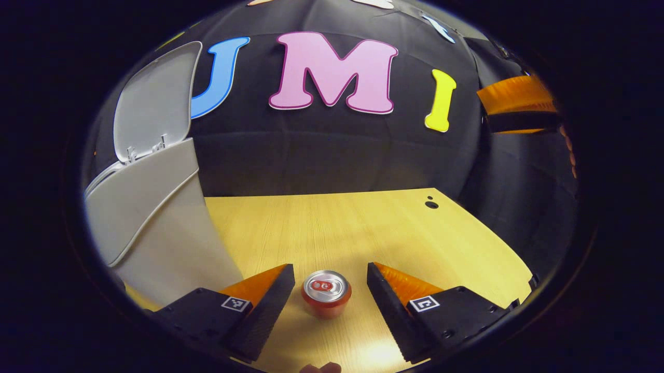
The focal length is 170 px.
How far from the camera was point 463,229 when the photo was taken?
0.419 meters

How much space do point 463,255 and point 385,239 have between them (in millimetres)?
248

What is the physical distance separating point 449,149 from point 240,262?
85.2cm

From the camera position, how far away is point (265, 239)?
0.391 metres

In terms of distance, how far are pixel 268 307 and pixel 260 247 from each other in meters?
0.326

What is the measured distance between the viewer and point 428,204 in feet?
1.866

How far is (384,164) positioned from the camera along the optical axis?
0.579 meters

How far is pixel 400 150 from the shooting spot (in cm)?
54.7

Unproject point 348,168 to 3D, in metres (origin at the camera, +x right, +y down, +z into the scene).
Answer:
(0.059, -0.083, 0.567)

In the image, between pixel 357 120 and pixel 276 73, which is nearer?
pixel 276 73

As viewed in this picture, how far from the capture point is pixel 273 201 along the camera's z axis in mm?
556

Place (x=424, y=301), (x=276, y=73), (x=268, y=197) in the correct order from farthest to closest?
(x=268, y=197) → (x=276, y=73) → (x=424, y=301)

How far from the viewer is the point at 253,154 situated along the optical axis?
1.533 feet

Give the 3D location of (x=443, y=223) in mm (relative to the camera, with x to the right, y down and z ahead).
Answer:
(377, 132, 462)

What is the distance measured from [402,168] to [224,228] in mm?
658

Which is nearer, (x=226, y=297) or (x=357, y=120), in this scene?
(x=226, y=297)

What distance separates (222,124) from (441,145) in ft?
2.590

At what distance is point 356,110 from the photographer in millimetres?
434

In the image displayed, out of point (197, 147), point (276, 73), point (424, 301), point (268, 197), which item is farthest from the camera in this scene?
point (268, 197)

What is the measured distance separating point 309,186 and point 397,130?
38.1cm

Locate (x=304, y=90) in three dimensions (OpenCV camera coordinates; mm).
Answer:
(-74, -305, 372)

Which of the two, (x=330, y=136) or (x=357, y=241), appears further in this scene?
(x=330, y=136)

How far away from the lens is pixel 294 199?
0.578 metres
